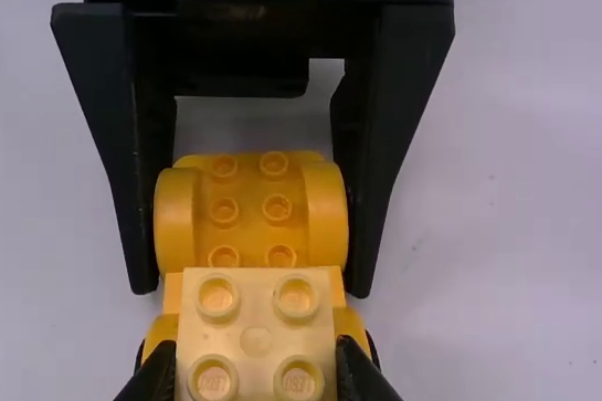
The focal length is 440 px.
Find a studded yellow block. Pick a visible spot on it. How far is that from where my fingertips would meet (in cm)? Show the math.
Where the fingertips would meet: at (255, 364), depth ≈ 9.5 cm
Studded yellow block: at (268, 210), depth ≈ 11.9 cm
Ahead = object depth - fingertip depth = 11.9 - 9.5 = 2.4 cm
Right of the fingertips ≈ 0.4 cm
Down from the fingertips ≈ -3.3 cm
Total distance = √(ahead² + right² + down²) = √(2.4² + 0.4² + (-3.3)²) = 4.1 cm
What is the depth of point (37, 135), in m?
0.177
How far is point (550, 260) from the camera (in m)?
0.146
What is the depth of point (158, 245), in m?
0.115
